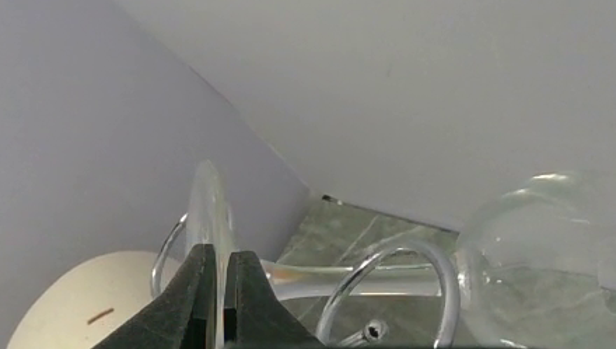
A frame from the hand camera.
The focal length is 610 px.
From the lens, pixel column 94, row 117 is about 25.2 inches away.
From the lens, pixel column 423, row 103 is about 18.0 inches away.
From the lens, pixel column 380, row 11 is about 15.3 inches away.
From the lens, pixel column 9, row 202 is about 23.6 inches away.
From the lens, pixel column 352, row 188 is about 28.2 inches away.
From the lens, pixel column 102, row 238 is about 26.1 inches away.
